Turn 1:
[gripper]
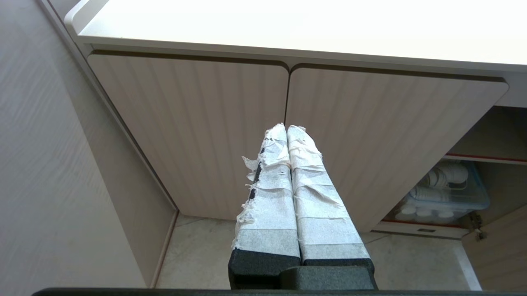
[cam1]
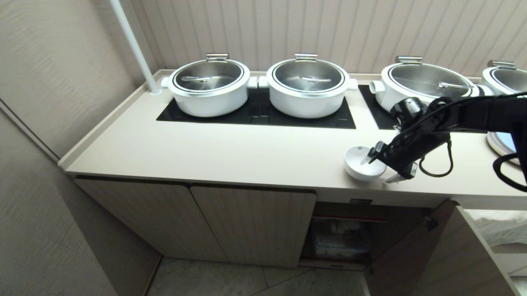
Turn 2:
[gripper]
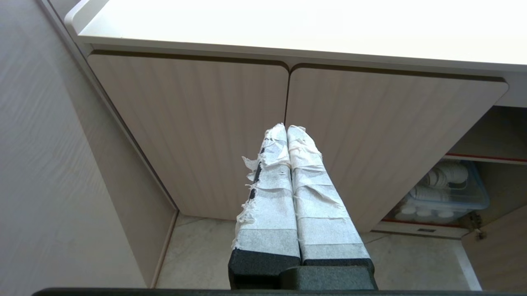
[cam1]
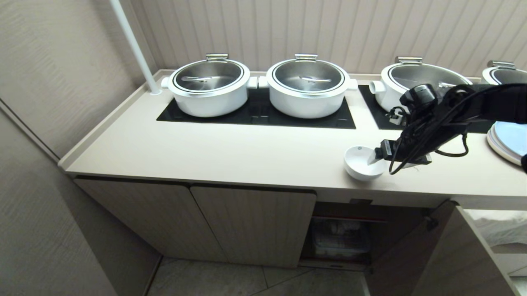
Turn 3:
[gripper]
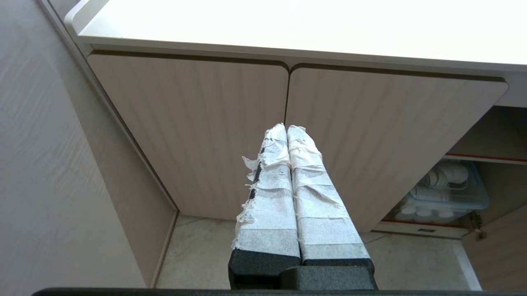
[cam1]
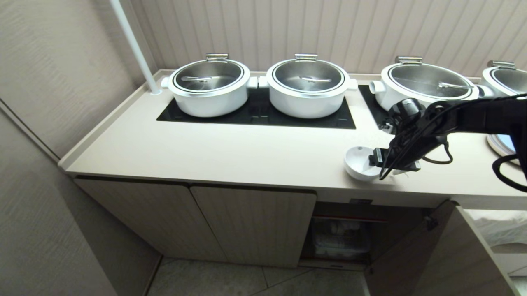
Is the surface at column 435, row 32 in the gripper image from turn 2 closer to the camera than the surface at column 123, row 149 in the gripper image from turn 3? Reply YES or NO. YES
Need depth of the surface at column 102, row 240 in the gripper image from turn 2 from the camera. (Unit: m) About 0.75 m
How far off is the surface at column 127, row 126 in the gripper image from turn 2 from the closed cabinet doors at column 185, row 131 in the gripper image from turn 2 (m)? About 0.16 m
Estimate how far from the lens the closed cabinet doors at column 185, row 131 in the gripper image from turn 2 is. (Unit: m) About 0.72 m
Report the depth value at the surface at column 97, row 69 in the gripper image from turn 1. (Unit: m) About 0.56 m
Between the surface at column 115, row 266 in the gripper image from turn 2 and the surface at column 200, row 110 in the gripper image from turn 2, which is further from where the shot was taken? The surface at column 115, row 266 in the gripper image from turn 2
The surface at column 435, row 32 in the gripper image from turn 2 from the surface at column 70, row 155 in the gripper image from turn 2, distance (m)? About 0.82 m
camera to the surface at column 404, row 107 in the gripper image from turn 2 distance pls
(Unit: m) About 0.57 m
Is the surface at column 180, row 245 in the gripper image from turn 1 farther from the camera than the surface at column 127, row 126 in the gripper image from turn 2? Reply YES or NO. YES
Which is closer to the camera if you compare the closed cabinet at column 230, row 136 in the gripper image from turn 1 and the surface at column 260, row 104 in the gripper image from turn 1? The surface at column 260, row 104 in the gripper image from turn 1
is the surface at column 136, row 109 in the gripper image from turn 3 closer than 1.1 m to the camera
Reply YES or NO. YES
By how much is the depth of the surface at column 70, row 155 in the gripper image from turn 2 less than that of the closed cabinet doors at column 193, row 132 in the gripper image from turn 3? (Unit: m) 0.12 m
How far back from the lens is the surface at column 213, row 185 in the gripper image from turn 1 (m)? About 0.98 m
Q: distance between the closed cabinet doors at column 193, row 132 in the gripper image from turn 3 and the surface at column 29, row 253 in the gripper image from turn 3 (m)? About 0.42 m
